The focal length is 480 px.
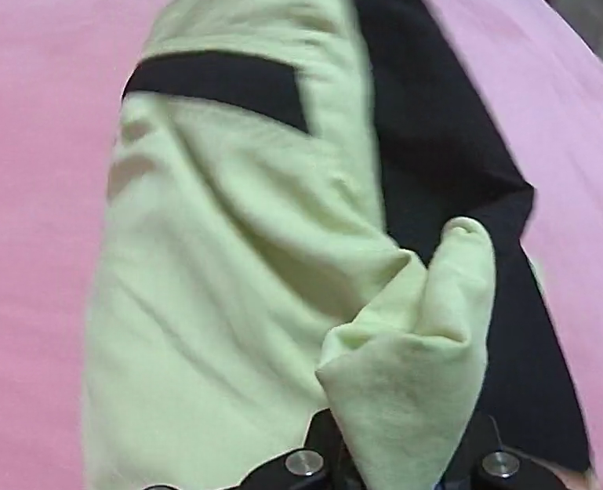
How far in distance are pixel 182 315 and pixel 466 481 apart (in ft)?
0.41

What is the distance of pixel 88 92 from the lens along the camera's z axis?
0.44 m

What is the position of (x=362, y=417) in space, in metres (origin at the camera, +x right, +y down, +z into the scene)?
(0.010, 0.029, 0.079)

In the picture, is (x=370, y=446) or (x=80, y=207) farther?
(x=80, y=207)

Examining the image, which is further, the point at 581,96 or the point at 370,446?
the point at 581,96

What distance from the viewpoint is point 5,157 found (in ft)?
1.23

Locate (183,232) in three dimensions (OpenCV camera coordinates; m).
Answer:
(-0.047, -0.005, 0.187)

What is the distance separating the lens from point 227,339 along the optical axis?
0.17m

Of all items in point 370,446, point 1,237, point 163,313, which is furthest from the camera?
point 1,237

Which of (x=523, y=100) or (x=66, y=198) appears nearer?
(x=66, y=198)

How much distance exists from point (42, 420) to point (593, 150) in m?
0.59

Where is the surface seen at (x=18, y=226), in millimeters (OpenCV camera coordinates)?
(-223, -14, 331)

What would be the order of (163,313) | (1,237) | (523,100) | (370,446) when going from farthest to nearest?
(523,100), (1,237), (163,313), (370,446)

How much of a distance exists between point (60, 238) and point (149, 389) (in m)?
0.21

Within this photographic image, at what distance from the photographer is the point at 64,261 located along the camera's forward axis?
0.32 m

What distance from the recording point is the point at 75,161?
0.38m

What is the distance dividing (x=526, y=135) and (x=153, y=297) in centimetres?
44.6

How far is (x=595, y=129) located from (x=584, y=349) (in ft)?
1.13

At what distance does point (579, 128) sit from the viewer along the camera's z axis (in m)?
0.51

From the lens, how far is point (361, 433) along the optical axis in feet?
0.26

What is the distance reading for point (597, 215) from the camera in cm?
41.0

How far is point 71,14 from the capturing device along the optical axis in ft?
1.84

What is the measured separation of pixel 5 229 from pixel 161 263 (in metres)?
0.23
